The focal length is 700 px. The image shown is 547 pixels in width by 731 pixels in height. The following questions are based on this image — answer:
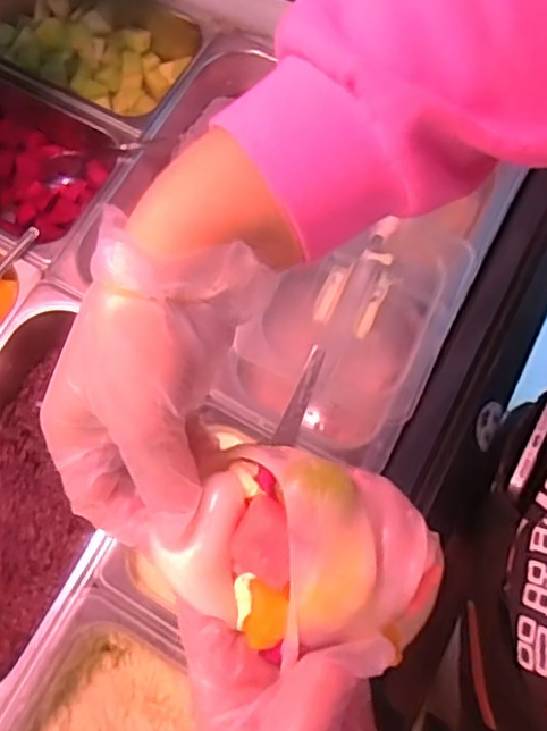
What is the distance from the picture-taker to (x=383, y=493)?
329 millimetres

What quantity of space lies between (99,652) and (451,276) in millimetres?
440

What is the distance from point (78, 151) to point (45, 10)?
209 mm

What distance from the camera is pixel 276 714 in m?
0.29

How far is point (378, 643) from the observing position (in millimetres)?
312

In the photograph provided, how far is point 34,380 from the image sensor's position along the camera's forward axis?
2.128 ft

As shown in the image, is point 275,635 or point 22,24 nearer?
point 275,635

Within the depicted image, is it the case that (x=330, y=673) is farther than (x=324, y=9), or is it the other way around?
(x=330, y=673)

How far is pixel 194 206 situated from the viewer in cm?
26.0

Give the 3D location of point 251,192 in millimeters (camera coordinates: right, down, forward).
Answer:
(-10, -66, 262)

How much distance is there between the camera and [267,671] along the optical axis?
0.31m

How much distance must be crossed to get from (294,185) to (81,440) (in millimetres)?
138

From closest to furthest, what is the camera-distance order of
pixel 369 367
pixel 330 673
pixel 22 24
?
pixel 330 673 < pixel 369 367 < pixel 22 24

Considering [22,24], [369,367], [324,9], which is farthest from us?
[22,24]

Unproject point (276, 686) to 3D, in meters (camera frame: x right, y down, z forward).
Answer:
(-0.002, 0.131, 0.301)

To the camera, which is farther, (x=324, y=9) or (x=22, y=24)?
(x=22, y=24)

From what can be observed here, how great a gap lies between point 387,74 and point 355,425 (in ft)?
1.24

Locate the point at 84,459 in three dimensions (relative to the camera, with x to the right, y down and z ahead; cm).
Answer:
(-8.3, 4.0, 29.4)

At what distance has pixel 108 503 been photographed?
307 millimetres

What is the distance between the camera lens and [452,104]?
0.866 feet

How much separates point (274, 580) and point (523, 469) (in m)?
0.23

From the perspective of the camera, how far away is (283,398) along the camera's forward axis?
0.63m
